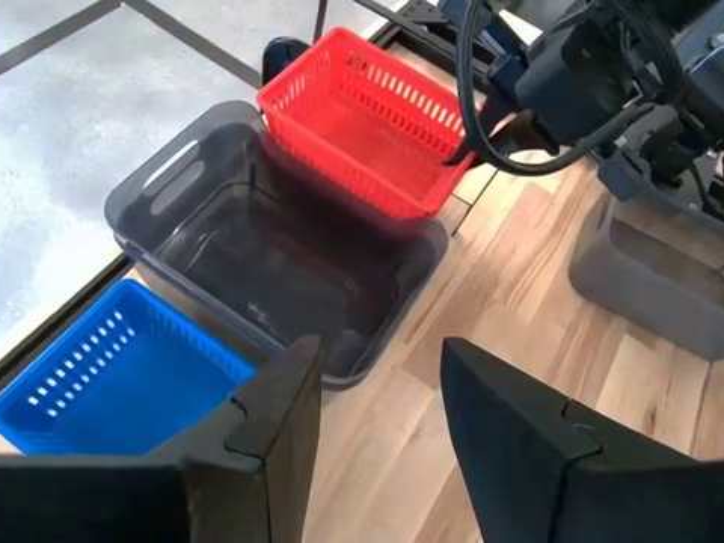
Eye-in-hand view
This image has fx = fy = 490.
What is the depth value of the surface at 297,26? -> 6.2 ft
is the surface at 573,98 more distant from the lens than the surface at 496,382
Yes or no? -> yes
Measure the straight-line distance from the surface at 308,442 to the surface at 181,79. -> 6.0 ft
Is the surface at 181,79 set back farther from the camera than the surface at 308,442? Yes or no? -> yes
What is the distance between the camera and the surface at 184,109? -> 5.3 ft
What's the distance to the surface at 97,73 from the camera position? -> 5.3 ft
